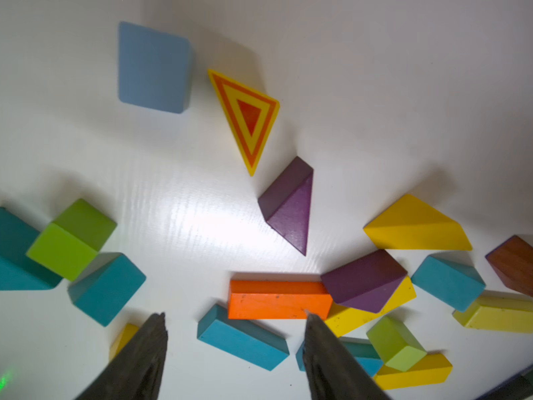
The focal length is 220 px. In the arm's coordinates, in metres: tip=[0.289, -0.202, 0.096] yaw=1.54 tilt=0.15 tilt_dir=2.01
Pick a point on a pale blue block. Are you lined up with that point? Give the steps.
Pale blue block: at (155, 67)
Going straight down, the gripper lands at: (220, 227)
Gap right in the image ~ -0.029 m
Gap up in the image ~ 0.095 m
Image right, in the arm's axes = (cos(yaw), sin(yaw)) = (cos(1.54), sin(1.54)) = (0.031, 1.000)
Image up, in the arm's axes = (-sin(yaw), cos(yaw)) = (-1.000, 0.031)
Move = gap right * image right + gap up * image up = -0.029 * (0.031, 1.000) + 0.095 * (-1.000, 0.031) = (-0.096, -0.026) m
Goal = tip + move = (0.289, -0.202) + (-0.096, -0.026) = (0.193, -0.228) m
Length of the move = sqrt((-0.096)**2 + (-0.026)**2) = 0.099 m
Lined up (within 0.02 m)? 0.099 >= 0.02, so no
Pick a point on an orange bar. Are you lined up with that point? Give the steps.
Orange bar: at (280, 300)
Going straight down, the gripper lands at: (220, 227)
Gap right in the image ~ 0.047 m
Gap up in the image ~ -0.062 m
Image right, in the arm's axes = (cos(yaw), sin(yaw)) = (cos(1.54), sin(1.54)) = (0.031, 1.000)
Image up, in the arm's axes = (-sin(yaw), cos(yaw)) = (-1.000, 0.031)
Move = gap right * image right + gap up * image up = 0.047 * (0.031, 1.000) + (-0.062) * (-1.000, 0.031) = (0.063, 0.045) m
Goal = tip + move = (0.289, -0.202) + (0.063, 0.045) = (0.352, -0.157) m
Length of the move = sqrt(0.063**2 + 0.045**2) = 0.077 m
Lined up (within 0.02 m)? 0.077 >= 0.02, so no
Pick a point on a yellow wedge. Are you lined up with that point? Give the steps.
Yellow wedge: at (245, 117)
Going straight down, the gripper lands at: (220, 227)
Gap right in the image ~ 0.012 m
Gap up in the image ~ 0.075 m
Image right, in the arm's axes = (cos(yaw), sin(yaw)) = (cos(1.54), sin(1.54)) = (0.031, 1.000)
Image up, in the arm's axes = (-sin(yaw), cos(yaw)) = (-1.000, 0.031)
Move = gap right * image right + gap up * image up = 0.012 * (0.031, 1.000) + 0.075 * (-1.000, 0.031) = (-0.075, 0.014) m
Goal = tip + move = (0.289, -0.202) + (-0.075, 0.014) = (0.214, -0.188) m
Length of the move = sqrt((-0.075)**2 + 0.014**2) = 0.076 m
Lined up (within 0.02 m)? 0.076 >= 0.02, so no
